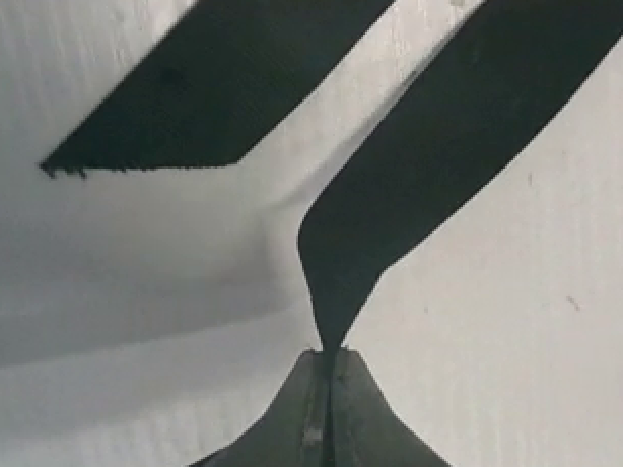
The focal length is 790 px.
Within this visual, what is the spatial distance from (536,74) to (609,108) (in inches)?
0.83

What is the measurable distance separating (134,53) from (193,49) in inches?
0.40

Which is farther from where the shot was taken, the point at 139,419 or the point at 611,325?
the point at 611,325

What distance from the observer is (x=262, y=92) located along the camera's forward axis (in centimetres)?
14.8

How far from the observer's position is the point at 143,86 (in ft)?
0.463

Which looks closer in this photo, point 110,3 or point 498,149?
point 110,3

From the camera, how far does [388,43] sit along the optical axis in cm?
15.3

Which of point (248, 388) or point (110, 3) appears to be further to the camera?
point (248, 388)

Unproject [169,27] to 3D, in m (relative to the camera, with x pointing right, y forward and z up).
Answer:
(-0.024, 0.140, 0.035)

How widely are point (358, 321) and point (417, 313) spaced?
0.54 inches

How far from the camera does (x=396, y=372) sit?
0.175 meters

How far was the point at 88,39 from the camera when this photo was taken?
13.7 cm

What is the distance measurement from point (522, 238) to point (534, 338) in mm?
26

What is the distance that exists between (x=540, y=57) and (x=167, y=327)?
0.093 meters

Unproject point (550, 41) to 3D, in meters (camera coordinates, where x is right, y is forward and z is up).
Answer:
(0.049, 0.163, 0.039)

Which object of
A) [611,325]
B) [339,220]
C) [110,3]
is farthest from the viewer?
[611,325]

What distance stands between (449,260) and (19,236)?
0.284ft

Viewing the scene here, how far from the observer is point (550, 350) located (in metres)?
0.187

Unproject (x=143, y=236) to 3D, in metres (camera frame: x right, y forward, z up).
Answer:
(-0.031, 0.149, -0.001)

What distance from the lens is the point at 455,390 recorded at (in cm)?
18.2

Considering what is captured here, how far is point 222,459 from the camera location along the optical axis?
93mm

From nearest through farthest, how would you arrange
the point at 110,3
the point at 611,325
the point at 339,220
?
the point at 110,3 < the point at 339,220 < the point at 611,325

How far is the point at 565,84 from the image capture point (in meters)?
0.167
